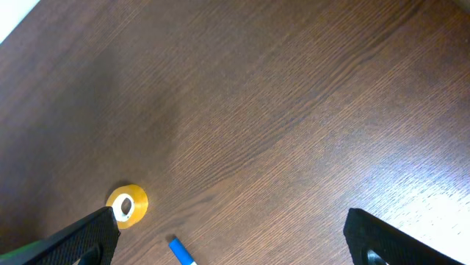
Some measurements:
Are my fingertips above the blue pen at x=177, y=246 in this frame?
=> yep
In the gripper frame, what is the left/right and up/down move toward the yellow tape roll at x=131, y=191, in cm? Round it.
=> 14 cm to the left, 14 cm down
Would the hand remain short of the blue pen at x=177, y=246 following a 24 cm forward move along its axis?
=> nope
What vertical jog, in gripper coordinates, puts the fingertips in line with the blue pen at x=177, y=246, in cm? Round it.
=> 20 cm down
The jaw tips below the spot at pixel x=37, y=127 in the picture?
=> yep
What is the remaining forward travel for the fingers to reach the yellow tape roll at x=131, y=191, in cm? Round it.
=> 19 cm
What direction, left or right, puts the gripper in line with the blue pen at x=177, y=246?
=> left
